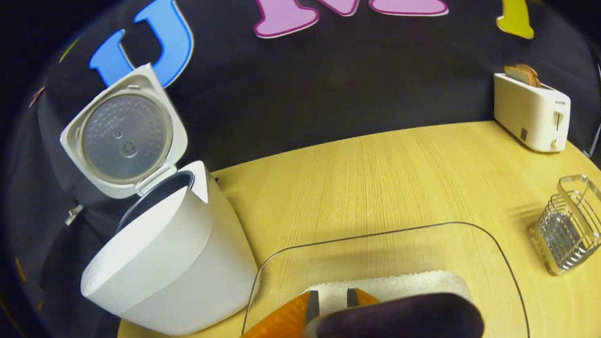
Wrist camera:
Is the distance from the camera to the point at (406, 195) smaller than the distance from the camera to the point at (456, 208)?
no
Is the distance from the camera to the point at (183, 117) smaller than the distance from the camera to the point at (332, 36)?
no
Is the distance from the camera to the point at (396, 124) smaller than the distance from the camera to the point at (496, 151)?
no
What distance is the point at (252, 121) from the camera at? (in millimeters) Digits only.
496
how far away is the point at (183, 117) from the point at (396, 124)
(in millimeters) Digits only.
507
